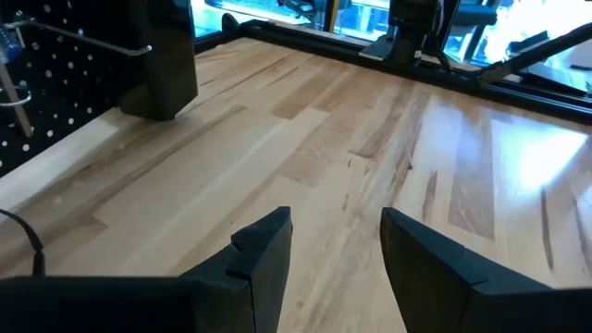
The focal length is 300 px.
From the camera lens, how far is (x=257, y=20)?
0.728 metres

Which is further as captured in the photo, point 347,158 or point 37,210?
point 347,158

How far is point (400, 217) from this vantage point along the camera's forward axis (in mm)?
94

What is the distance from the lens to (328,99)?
0.483 metres

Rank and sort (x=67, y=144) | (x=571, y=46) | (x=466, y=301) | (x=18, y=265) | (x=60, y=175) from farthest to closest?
(x=571, y=46)
(x=67, y=144)
(x=60, y=175)
(x=18, y=265)
(x=466, y=301)

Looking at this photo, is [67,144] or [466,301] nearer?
[466,301]

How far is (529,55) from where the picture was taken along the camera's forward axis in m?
0.494

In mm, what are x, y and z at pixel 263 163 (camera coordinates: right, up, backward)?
(-40, 7, -339)

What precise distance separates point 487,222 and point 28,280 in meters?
0.350

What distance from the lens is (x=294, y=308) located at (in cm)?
21.4

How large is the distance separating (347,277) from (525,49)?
1.769 ft

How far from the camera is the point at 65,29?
27.2 cm

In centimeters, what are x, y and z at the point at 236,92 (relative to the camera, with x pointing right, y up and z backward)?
(-9.8, 12.3, -47.4)

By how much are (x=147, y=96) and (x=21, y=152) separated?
4.86 inches

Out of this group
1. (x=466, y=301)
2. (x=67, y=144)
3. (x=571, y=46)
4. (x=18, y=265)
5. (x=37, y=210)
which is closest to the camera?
(x=466, y=301)

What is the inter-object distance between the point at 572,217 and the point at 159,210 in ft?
1.387

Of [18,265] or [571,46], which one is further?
[571,46]

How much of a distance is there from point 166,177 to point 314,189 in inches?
6.01

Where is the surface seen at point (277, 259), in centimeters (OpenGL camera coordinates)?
(-0.6, -2.4, -8.1)

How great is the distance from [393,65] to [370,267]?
0.462 meters

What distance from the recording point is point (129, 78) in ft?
1.128

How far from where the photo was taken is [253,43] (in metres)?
0.673

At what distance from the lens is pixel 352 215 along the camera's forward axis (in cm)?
28.9
